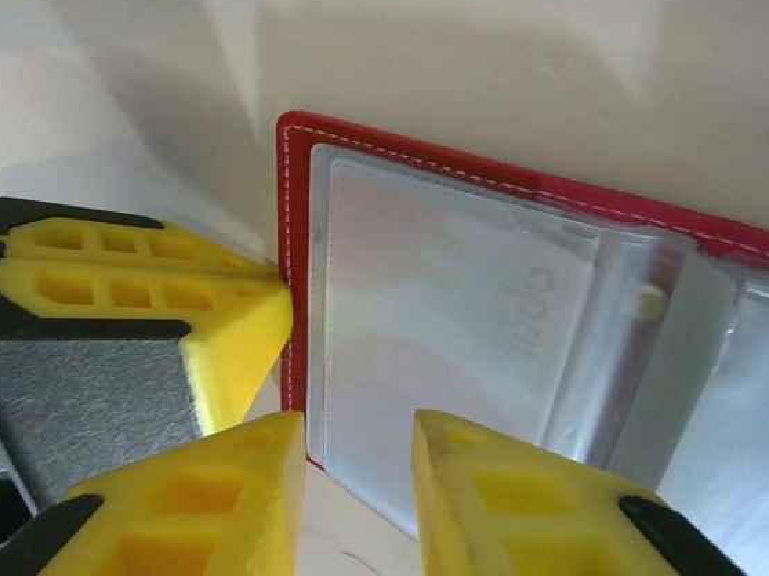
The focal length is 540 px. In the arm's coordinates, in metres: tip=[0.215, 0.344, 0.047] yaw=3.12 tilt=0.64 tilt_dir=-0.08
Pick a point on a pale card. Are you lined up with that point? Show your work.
Pale card: at (479, 286)
Going straight down, the gripper lands at: (435, 364)
Error right in the image ≈ 0.009 m
Error up in the image ≈ 0.021 m
Image right, in the arm's axes = (cos(yaw), sin(yaw)) = (cos(3.12), sin(3.12)) = (-1.000, 0.022)
Image up, in the arm's axes = (-sin(yaw), cos(yaw)) = (-0.022, -1.000)
Move = error right × image right + error up × image up = 0.009 × (-1.000, 0.022) + 0.021 × (-0.022, -1.000) = (-0.009, -0.021) m
New position = tip + move = (0.215, 0.344) + (-0.009, -0.021) = (0.206, 0.323) m
Distance to move = √((-0.009)² + (-0.021)²) = 0.023 m
Lined up (within 0.02 m)? 0.023 ≥ 0.02, so no
